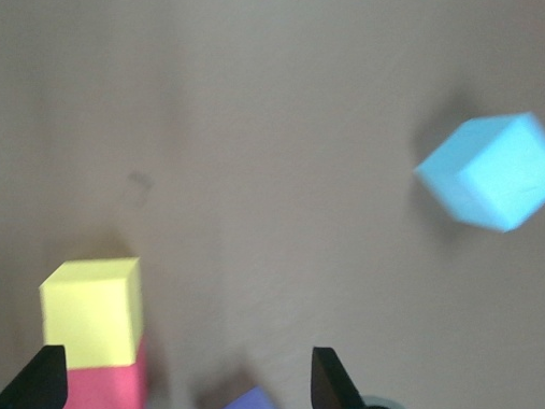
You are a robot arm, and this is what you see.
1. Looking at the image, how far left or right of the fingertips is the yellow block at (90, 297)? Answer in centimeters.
Left 7.3 cm.
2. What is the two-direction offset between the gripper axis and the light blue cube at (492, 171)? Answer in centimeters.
Right 20.4 cm / up 8.0 cm.
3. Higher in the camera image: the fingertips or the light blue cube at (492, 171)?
The light blue cube at (492, 171).
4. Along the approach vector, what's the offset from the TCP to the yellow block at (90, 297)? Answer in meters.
0.115 m.
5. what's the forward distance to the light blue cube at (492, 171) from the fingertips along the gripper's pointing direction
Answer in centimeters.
13.2 cm.
